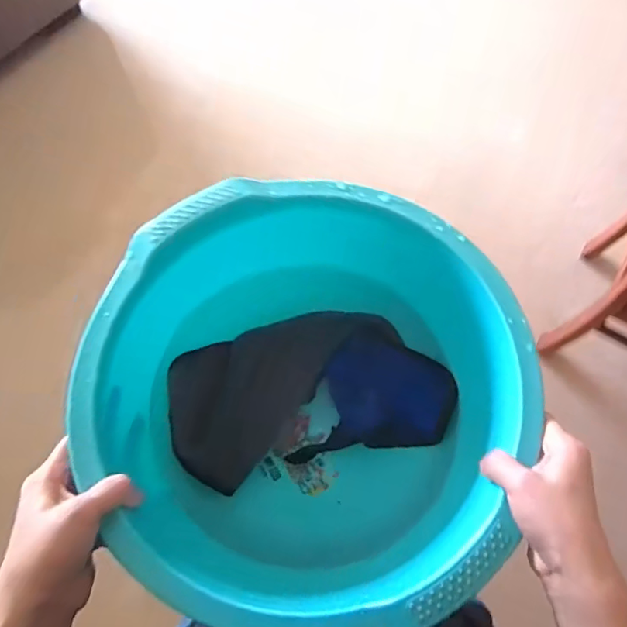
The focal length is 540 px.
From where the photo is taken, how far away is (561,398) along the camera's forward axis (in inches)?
60.45

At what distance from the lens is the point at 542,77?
1800 mm

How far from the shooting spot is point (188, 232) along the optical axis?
0.469m

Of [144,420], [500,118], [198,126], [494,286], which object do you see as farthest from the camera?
[198,126]

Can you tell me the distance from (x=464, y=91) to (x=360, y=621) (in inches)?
75.73

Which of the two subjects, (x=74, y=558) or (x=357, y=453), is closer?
(x=74, y=558)

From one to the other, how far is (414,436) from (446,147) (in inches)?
66.18

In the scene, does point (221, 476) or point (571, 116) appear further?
point (571, 116)

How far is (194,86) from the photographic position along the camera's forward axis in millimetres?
2247

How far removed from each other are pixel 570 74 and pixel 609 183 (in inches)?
18.23

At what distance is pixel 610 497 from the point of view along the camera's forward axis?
1.460 meters

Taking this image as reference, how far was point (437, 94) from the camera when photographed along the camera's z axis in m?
1.971

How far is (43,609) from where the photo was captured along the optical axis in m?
0.346

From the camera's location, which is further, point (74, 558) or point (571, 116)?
point (571, 116)

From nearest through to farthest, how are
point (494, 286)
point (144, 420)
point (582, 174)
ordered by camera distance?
point (494, 286) < point (144, 420) < point (582, 174)

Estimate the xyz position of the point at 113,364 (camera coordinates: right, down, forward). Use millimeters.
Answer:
(-155, 41, 443)

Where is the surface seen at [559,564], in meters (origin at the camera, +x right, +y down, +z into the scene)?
(0.153, 0.156, 0.320)

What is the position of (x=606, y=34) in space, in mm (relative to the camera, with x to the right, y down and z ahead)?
(1025, -978, 1825)

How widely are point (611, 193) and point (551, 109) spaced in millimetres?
367

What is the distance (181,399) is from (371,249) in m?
0.224

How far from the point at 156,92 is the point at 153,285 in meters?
2.063

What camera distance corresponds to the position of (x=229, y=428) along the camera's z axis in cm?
51.6

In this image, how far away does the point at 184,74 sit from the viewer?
7.333ft
